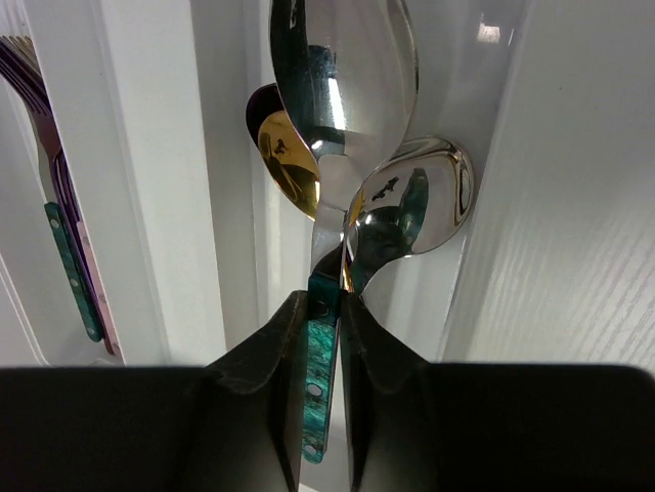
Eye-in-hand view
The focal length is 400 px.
Were the teal handle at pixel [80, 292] dragged directly toward the gripper, would it drift right or left in this view? Answer: right
Is the teal handle closer to the image's left edge than to its right edge? Answer: yes
